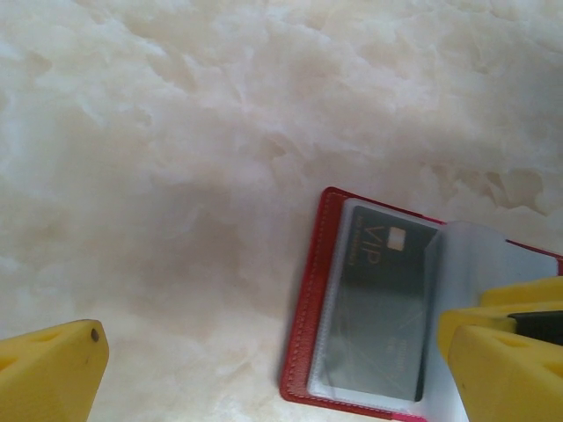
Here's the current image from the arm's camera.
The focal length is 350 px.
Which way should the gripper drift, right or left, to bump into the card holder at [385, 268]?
Right.
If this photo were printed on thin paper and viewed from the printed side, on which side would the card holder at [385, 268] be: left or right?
Right.
